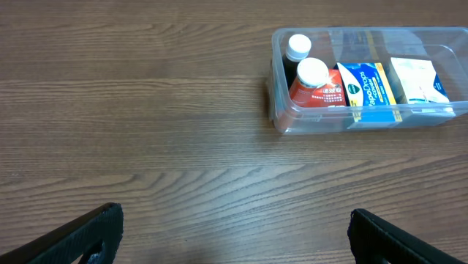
Which direction along each gripper axis, and how far, to get the fingertips on the container seen at <341, 44>?
Answer:
Right 165 mm, then up 34 mm, then forward 316 mm.
Which direction along each gripper axis, and how far, to get the fingertips on the white round cap seen at <300, 44>?
Answer:
Right 83 mm, then up 40 mm, then forward 248 mm.
